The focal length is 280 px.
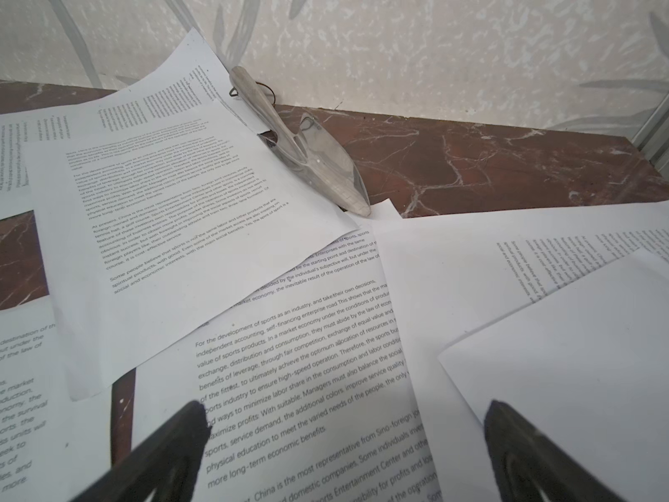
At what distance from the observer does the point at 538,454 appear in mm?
67

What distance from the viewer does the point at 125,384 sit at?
0.538 ft

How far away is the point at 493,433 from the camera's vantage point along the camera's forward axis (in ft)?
0.285

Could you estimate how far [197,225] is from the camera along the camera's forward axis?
0.246 m

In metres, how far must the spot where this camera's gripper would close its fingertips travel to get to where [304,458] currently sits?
0.067

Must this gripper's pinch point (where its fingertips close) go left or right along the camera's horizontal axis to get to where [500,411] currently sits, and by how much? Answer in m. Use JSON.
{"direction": "right", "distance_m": 0.049}

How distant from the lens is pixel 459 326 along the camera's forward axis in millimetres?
184

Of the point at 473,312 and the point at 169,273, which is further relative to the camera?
the point at 169,273

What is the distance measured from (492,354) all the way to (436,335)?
34 millimetres

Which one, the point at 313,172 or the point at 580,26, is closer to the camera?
the point at 313,172

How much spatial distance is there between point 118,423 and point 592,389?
263 mm

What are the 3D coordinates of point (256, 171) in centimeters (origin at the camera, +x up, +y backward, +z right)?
(7.7, -29.6, -8.1)

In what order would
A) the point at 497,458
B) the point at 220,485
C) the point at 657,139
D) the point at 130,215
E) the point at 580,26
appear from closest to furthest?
1. the point at 497,458
2. the point at 220,485
3. the point at 130,215
4. the point at 580,26
5. the point at 657,139

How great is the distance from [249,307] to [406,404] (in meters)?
0.115

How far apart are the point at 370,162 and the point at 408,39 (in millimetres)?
170

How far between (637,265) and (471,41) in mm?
285

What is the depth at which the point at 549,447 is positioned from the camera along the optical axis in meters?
0.069

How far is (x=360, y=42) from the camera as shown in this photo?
14.19 inches

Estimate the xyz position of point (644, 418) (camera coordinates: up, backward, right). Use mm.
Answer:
(-85, -148, 169)

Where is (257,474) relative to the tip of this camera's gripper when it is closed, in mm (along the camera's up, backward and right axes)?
(-50, -42, -39)

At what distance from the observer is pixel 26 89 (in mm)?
436

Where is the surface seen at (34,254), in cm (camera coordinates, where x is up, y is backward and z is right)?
(-0.2, -22.8, -23.6)

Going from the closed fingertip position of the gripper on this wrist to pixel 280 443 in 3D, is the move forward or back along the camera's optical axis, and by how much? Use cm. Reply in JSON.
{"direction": "forward", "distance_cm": 5.0}

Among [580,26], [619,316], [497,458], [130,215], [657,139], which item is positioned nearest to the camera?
[497,458]

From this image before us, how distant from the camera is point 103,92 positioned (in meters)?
0.433

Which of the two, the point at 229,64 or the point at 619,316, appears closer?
the point at 619,316

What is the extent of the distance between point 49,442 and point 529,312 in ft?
0.940
